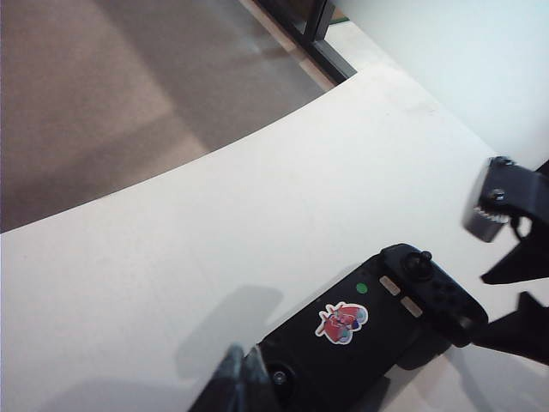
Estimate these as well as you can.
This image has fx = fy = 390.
* **sideways offset of the red sticker located at (344, 318) from fingertips:** Right by 2.4in
* **the red sticker located at (344, 318) ahead of fingertips along the approach axis:** 7.2in
